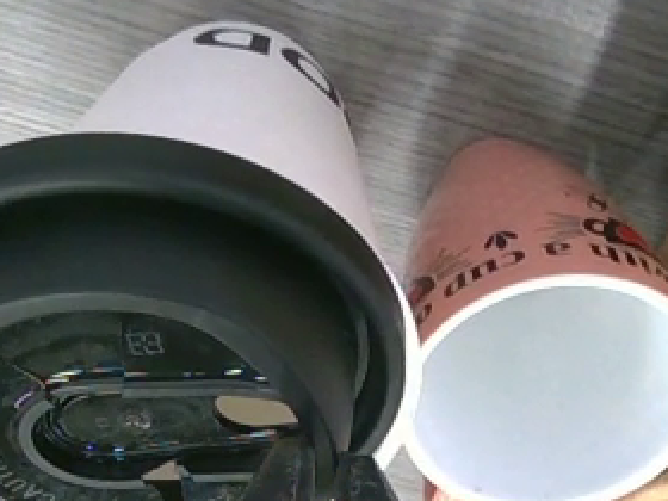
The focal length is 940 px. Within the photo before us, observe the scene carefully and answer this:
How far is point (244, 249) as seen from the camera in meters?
0.134

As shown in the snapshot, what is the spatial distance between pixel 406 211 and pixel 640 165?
0.068 meters

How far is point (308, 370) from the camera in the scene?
0.434 ft

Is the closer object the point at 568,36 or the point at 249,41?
the point at 249,41

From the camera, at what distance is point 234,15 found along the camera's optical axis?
0.816 feet

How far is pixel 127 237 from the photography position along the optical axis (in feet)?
0.424

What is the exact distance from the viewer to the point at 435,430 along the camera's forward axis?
0.215 meters

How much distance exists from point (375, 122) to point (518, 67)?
41 millimetres

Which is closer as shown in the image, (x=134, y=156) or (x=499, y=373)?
(x=134, y=156)

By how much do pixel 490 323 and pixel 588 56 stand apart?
76mm

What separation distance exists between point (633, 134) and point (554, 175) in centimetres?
4.7

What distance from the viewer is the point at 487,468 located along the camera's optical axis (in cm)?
22.0

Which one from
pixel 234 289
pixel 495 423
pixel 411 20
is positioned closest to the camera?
pixel 234 289

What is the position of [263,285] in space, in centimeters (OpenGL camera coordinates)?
(-1.0, -0.5, -13.3)

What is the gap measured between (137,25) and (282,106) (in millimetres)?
74

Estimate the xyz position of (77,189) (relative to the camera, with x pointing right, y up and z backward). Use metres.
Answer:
(-0.035, 0.008, -0.128)

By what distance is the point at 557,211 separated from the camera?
0.208 m

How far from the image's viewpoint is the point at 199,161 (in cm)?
13.3

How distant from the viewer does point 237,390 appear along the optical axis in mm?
141

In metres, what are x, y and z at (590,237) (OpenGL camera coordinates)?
(0.054, 0.002, -0.198)

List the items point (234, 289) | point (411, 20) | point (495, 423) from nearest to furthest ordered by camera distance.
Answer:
point (234, 289) → point (495, 423) → point (411, 20)

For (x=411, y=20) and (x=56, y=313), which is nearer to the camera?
(x=56, y=313)
